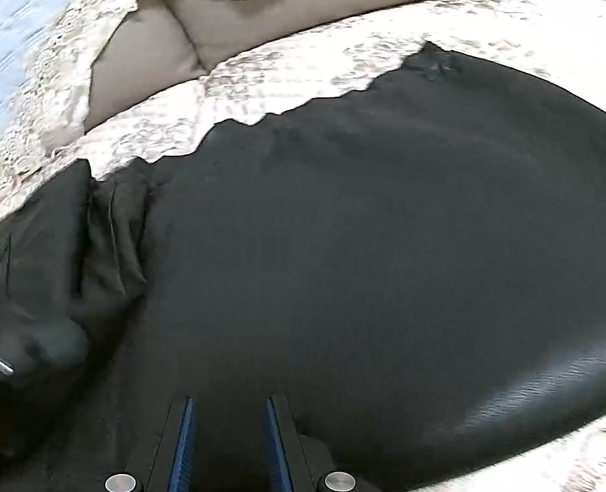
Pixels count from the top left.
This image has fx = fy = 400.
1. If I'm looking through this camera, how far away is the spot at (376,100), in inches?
Approx. 9.5 inches.
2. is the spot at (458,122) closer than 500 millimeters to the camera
Yes.
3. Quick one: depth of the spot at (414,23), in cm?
Approx. 41.9 centimeters.
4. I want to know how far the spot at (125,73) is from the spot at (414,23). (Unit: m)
Approx. 0.410 meters.
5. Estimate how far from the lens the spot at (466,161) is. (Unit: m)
Approx. 0.171 meters.
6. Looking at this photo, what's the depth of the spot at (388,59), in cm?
Approx. 36.4 centimeters.
